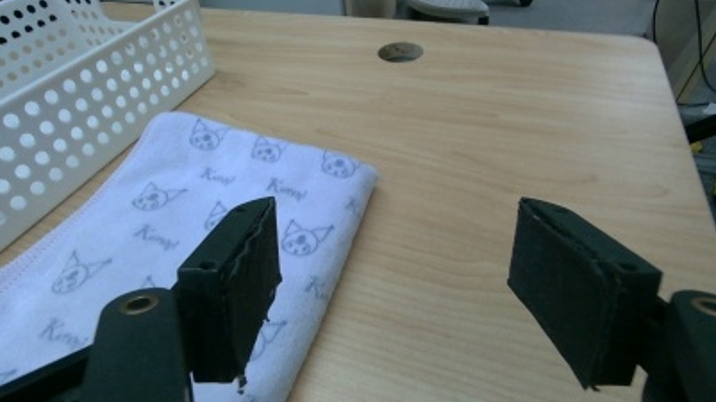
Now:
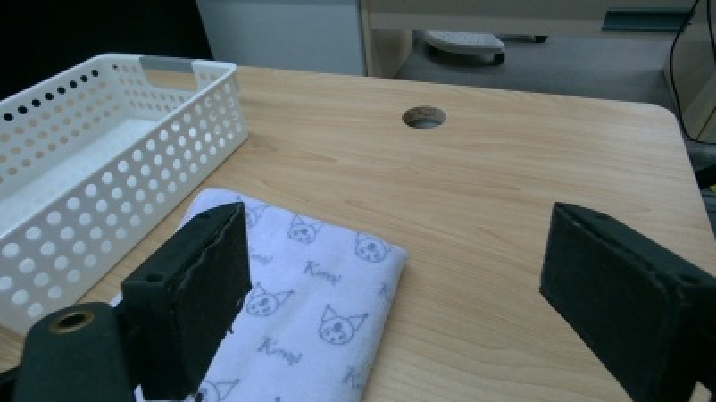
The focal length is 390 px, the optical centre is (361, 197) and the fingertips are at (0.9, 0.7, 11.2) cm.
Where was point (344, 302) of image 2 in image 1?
[308, 215]
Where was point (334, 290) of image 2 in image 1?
[299, 205]
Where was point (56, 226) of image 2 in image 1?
out of view
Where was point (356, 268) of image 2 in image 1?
[322, 184]
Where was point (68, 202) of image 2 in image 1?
[5, 119]
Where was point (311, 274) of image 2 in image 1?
[275, 191]
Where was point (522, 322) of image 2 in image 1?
[496, 237]
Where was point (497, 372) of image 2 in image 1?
[468, 283]
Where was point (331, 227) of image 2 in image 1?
[296, 146]
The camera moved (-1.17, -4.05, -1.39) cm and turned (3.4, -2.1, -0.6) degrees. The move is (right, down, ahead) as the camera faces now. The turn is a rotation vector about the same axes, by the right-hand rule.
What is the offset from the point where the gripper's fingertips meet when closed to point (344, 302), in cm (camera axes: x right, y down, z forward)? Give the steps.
In image 1: (308, 215)
Lens distortion: small
With the camera's turn undone = (308, 215) rotated by (-3.4, 2.1, 0.6) degrees = (322, 238)
Parallax in y = 238 - 302 = -64 px
Pixels from centre = 238 - 197 = 41 px
Depth = (focal length * move down - pixels from centre * move ahead) / parallax = (390 * (-4.05) - 41 * (-1.39)) / (-64) = (-1579.5 - (-56.99)) / (-64) = -1522.51 / (-64) = 23.8 cm
Right of the camera = (x - centre x) * depth / focal length = (344 - 361) * 23.8 / 390 = -1.0 cm
Down from the camera = (y - centre y) * depth / focal length = (302 - 197) * 23.8 / 390 = 6.4 cm
From the fingertips = (right, down, depth) - fingertips = (-1.0, 6.4, 23.8) - (0.9, 0.7, 11.2) = (-1.9, 5.7, 12.6) cm
Between the fingers? no
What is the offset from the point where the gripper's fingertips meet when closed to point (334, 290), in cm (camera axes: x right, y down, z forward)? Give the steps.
In image 1: (299, 205)
Lens distortion: small
With the camera's turn undone = (299, 205) rotated by (-3.4, 2.1, 0.6) degrees = (313, 228)
Parallax in y = 228 - 290 = -62 px
Pixels from centre = 228 - 197 = 31 px
Depth = (focal length * move down - pixels from centre * move ahead) / parallax = (390 * (-4.05) - 31 * (-1.39)) / (-62) = (-1579.5 - (-43.09)) / (-62) = -1536.41 / (-62) = 24.8 cm
Right of the camera = (x - centre x) * depth / focal length = (334 - 361) * 24.8 / 390 = -1.7 cm
Down from the camera = (y - centre y) * depth / focal length = (290 - 197) * 24.8 / 390 = 5.9 cm
From the fingertips = (right, down, depth) - fingertips = (-1.7, 5.9, 24.8) - (0.9, 0.7, 11.2) = (-2.6, 5.2, 13.6) cm
Between the fingers? no
